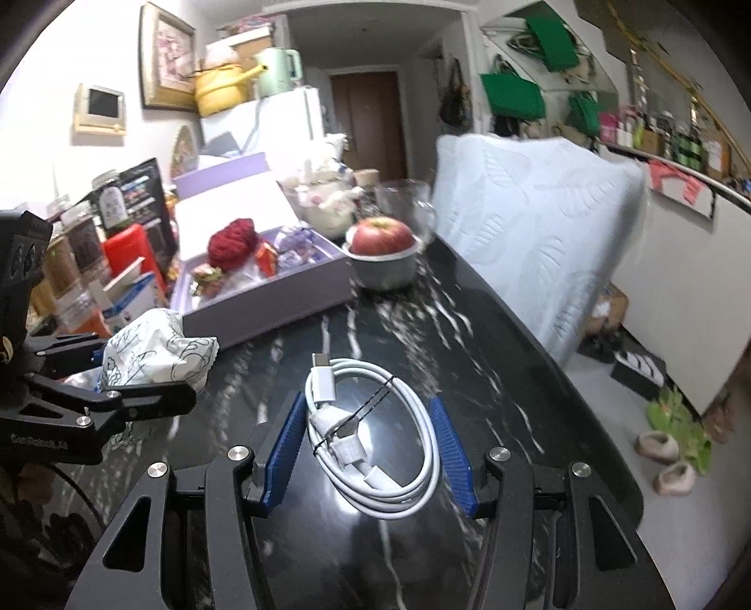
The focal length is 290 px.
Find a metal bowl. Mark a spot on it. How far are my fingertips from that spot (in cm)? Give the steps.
Where the fingertips would meet: pixel (371, 400), depth: about 12.9 cm
Metal bowl: pixel (389, 272), depth: about 33.0 cm
Forward = object depth - fingertip depth = 33.0 - 12.9 = 20.1 cm
Right of the fingertips: about 2.2 cm
Down from the fingertips: about -9.2 cm
Straight-line distance = sqrt(forward^2 + right^2 + down^2) = sqrt(20.1^2 + 2.2^2 + (-9.2)^2) = 22.2 cm
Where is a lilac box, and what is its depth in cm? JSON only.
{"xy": [238, 316], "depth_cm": 29.8}
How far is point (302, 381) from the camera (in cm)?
25.2
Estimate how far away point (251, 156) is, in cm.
54.1
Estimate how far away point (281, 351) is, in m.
0.290
